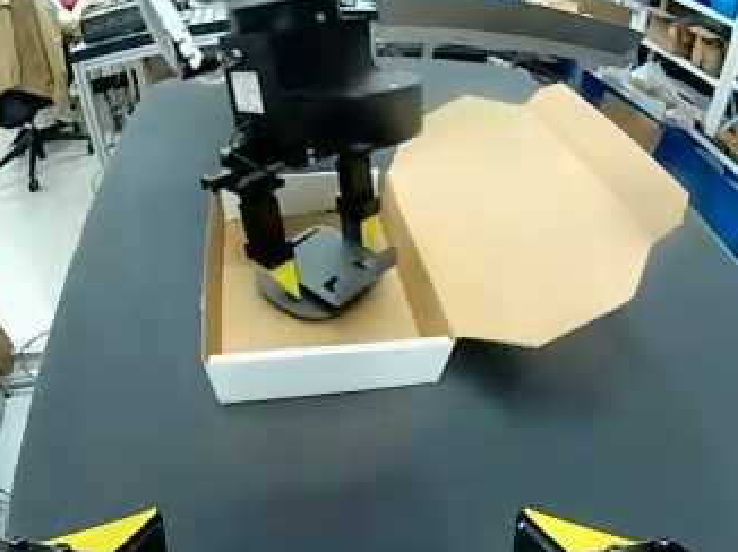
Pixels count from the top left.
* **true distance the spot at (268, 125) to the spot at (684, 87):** 342.3 centimetres.
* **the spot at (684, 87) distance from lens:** 254.7 centimetres.
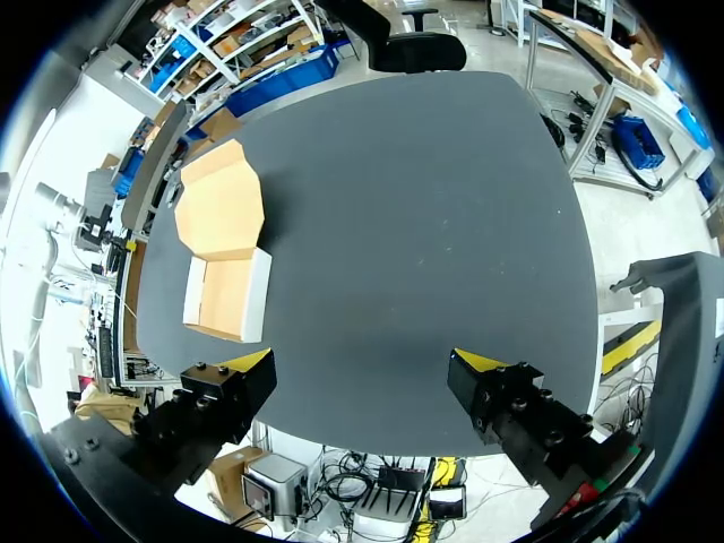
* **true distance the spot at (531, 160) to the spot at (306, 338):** 43.1 centimetres.
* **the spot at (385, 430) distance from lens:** 25.4 centimetres.
